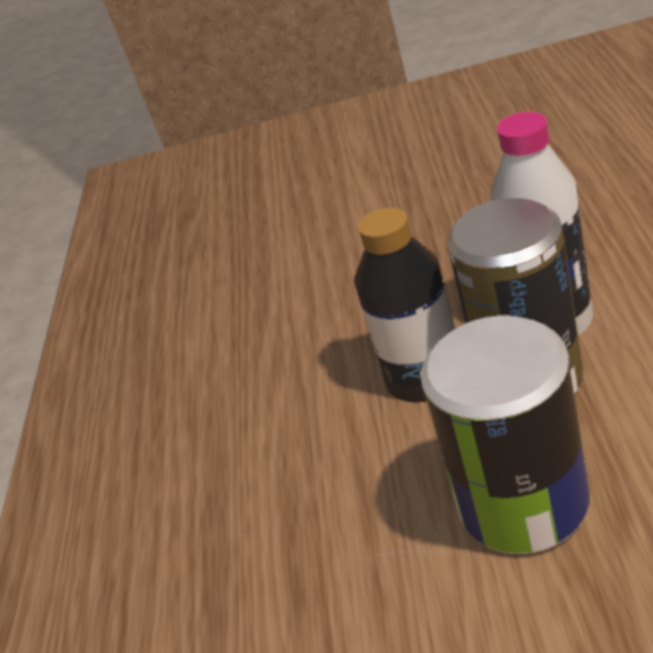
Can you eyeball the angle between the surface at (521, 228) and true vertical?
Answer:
90 degrees
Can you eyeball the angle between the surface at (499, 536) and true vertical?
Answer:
0 degrees
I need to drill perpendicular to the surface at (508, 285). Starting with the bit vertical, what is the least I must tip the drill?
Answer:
90 degrees
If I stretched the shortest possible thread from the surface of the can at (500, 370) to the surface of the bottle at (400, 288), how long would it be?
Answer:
6.9 cm
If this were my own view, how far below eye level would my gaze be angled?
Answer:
37 degrees
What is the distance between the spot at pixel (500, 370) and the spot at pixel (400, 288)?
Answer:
12.1 cm
